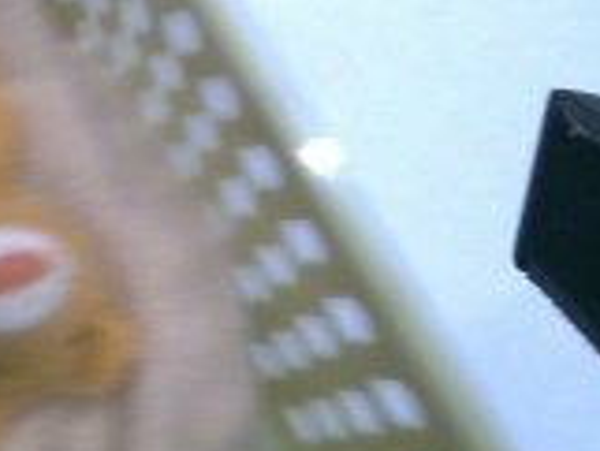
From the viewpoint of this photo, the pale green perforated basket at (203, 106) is 6.5 in away.
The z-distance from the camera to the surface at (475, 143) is 9.7 in.
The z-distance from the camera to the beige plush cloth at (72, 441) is 6.6 in.
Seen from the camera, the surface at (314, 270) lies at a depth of 6.0 in.
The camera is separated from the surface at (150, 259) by 7.1 in.
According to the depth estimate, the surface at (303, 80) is 9.3 in from the camera.
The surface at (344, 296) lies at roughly 5.8 in from the camera.
